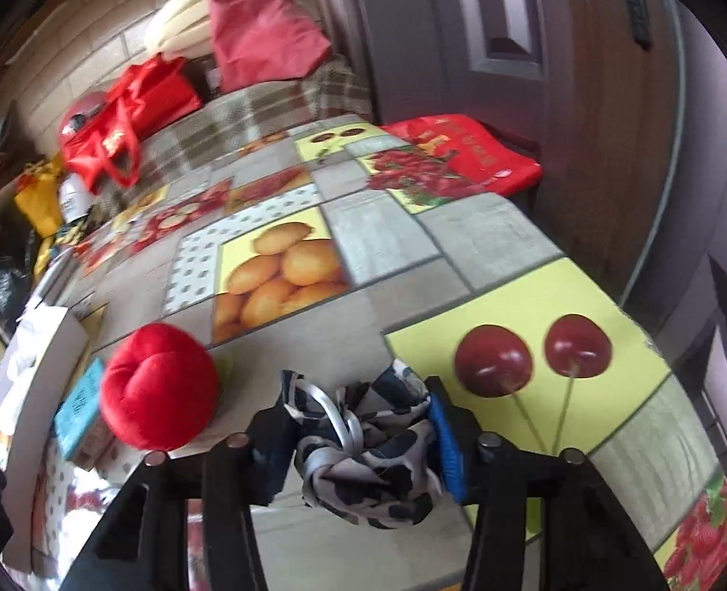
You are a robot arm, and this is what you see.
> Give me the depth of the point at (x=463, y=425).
3 in
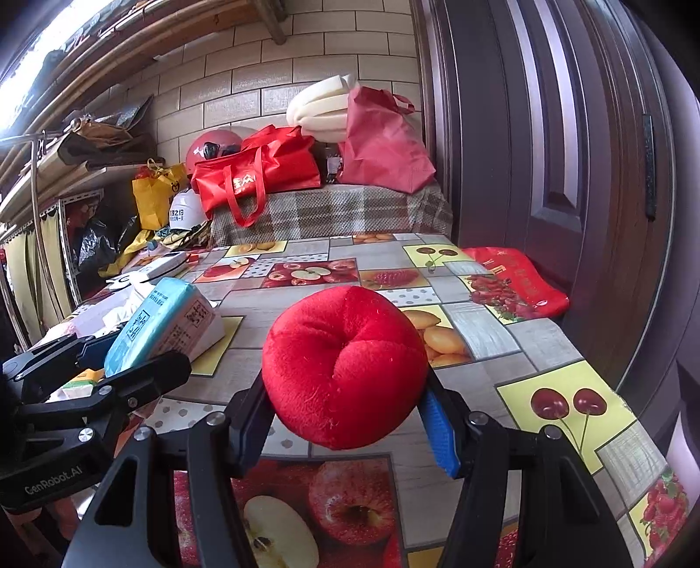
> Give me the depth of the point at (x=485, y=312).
12 in
